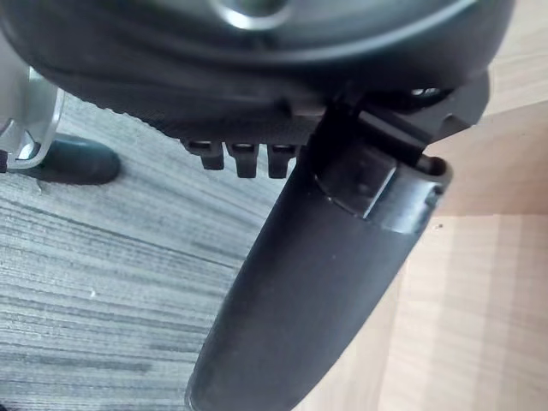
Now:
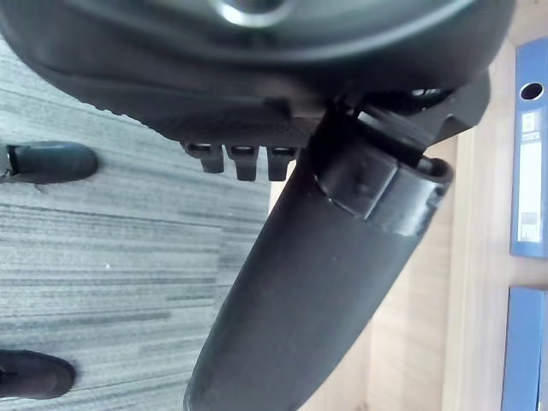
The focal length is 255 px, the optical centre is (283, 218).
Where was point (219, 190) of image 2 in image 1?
[242, 226]
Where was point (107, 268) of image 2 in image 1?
[91, 296]
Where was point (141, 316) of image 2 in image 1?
[115, 364]
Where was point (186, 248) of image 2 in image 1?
[189, 287]
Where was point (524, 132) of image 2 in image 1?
out of view
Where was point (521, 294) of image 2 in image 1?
out of view
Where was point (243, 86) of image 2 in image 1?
on the gripper
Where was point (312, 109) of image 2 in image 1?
on the gripper
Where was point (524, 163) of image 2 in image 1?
out of view
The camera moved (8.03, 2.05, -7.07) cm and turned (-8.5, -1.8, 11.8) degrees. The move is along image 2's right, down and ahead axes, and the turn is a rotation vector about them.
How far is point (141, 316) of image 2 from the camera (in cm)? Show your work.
In image 1: (115, 364)
Lens distortion: small
Without the rotation = (115, 364) rotated by (8.5, 1.8, -11.8) degrees = (165, 342)
Disparity in y = 342 - 316 = 26 px
Pixels from centre = 342 - 218 = 124 px
Depth = (focal length * move down - pixels from centre * move ahead) / disparity = (255 * 2.05 - 124 * (-7.07)) / 26 = (522.75 - (-876.68)) / 26 = 1399.43 / 26 = 53.8 cm
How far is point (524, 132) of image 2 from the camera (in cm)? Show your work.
In image 1: out of view, so can't triangulate
Estimated depth ~ 35.9 cm
